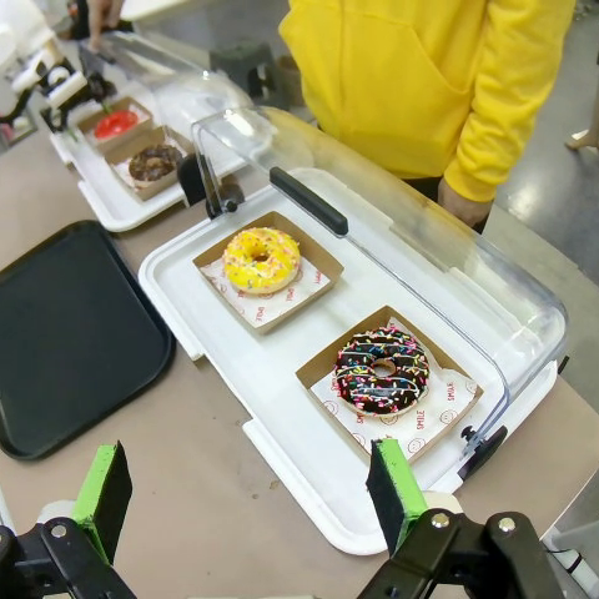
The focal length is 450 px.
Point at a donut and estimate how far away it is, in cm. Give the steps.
Position in the image: (372, 393)
Edge pixels: (335, 371), (428, 371)
Span in pixels = 428 - 335 = 93 px
Physical span ≈ 9.2 cm
Distance from the camera = focal length * physical span / span in pixels = 450 * 9.2 / 93 = 44.5 cm
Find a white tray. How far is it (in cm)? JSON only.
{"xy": [308, 452], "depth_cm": 42.5}
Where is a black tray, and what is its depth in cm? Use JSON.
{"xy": [70, 340], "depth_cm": 55.1}
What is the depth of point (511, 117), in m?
0.48
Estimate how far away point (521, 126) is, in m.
0.49
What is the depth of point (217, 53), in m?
2.08
